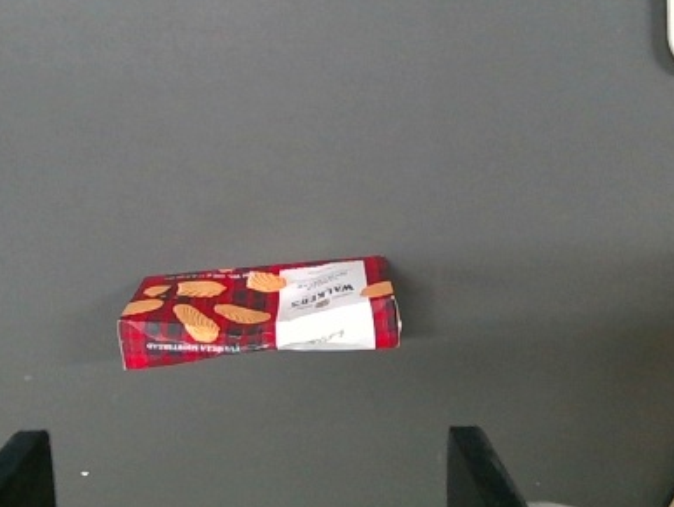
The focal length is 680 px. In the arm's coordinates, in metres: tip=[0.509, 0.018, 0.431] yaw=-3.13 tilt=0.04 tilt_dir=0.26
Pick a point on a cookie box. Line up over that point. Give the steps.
Cookie box: at (259, 312)
Going straight down, the gripper lands at: (296, 191)
Offset right in the picture ≈ -0.027 m
Offset up in the picture ≈ -0.080 m
Picture right, in the arm's axes = (cos(yaw), sin(yaw)) = (cos(-3.13), sin(-3.13)) = (-1.000, -0.012)
Picture up, in the arm's axes = (-sin(yaw), cos(yaw)) = (0.012, -1.000)
Move = offset right · picture right + offset up · picture up = -0.027 · (-1.000, -0.012) + (-0.080) · (0.012, -1.000) = (0.026, 0.080) m
New position = tip + move = (0.509, 0.018) + (0.026, 0.080) = (0.535, 0.098) m
Distance to move = √(0.026² + 0.080²) = 0.084 m
Lined up already (within 0.02 m)? 0.084 ≥ 0.02, so no
